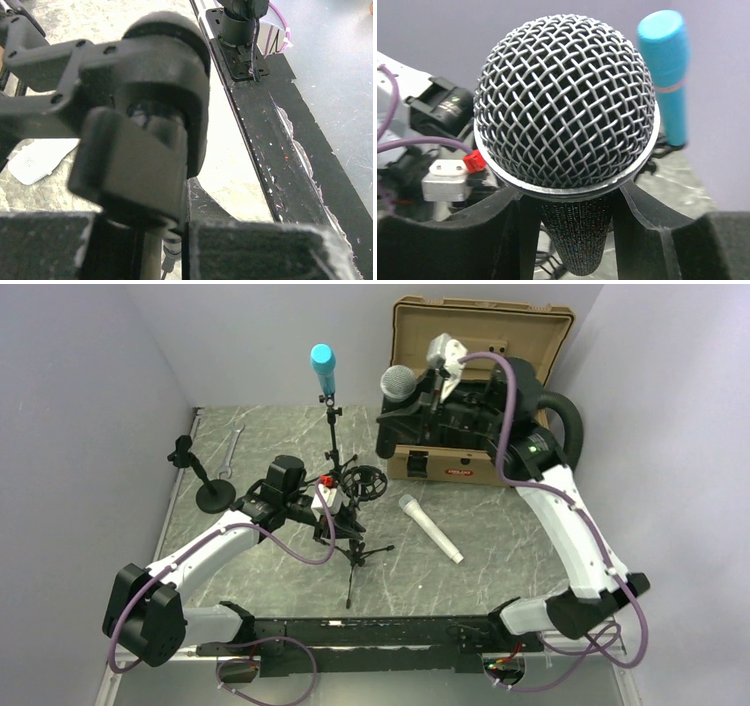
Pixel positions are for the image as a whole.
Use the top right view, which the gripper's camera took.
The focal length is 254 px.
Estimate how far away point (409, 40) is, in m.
0.632
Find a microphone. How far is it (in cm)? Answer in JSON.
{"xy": [566, 111], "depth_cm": 6.9}
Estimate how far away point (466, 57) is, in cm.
70.7
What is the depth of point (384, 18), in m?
0.581
